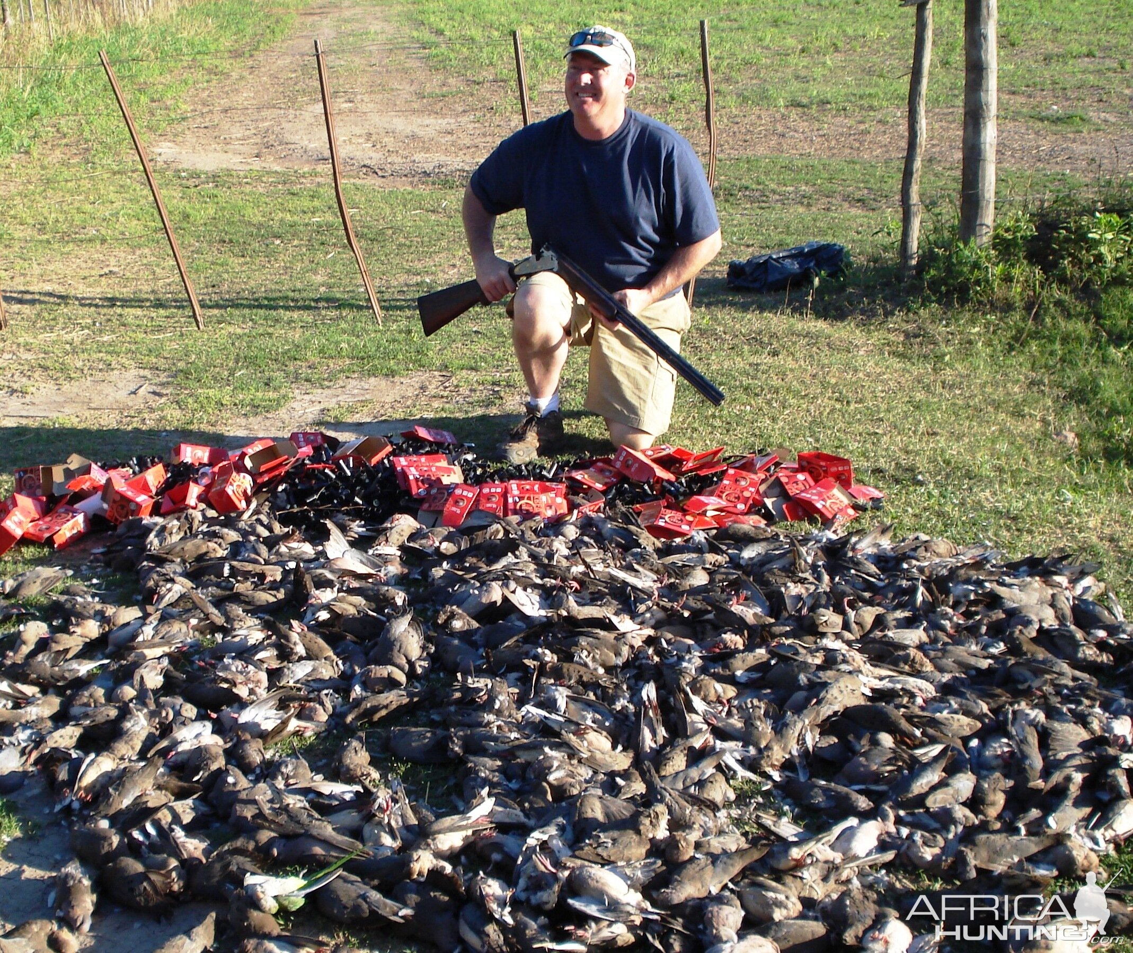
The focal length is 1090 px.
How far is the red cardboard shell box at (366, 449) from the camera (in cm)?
521.1
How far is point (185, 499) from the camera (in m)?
4.84
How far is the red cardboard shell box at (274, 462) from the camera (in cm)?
506.2
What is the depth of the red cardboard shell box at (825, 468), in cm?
519.9
